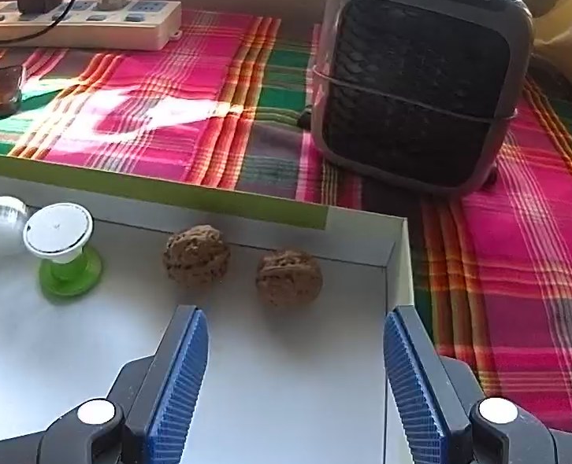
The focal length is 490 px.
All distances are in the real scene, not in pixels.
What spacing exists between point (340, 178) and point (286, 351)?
0.129 metres

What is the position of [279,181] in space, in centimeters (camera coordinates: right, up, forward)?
(-0.4, 3.1, 29.3)

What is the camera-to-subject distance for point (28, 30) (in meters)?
0.400

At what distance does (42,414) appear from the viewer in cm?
17.1

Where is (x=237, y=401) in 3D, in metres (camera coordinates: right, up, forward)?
(-0.020, -0.069, 0.189)

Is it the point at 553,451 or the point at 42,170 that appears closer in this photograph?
the point at 553,451

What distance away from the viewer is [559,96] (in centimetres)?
44.5

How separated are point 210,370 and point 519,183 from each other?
0.250 metres

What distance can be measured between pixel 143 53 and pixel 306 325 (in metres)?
0.310

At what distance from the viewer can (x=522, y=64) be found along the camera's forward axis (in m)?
0.222

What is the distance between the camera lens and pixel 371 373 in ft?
0.665

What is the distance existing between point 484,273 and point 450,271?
22 mm

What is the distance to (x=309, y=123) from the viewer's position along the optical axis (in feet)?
1.102

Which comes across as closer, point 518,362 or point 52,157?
point 518,362

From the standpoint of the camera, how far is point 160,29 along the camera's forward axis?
401 millimetres

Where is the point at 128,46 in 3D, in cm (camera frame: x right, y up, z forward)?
(-14.6, 16.9, 40.6)

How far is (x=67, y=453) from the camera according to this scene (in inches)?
2.67

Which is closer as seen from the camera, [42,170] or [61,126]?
[42,170]

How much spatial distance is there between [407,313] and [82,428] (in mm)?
77

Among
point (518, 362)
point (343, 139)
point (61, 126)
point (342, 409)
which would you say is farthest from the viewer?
point (61, 126)

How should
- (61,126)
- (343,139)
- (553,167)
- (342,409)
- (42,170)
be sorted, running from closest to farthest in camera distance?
(342,409)
(42,170)
(343,139)
(61,126)
(553,167)

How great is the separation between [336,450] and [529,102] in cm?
39.1

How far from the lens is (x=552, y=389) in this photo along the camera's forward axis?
20.0 cm
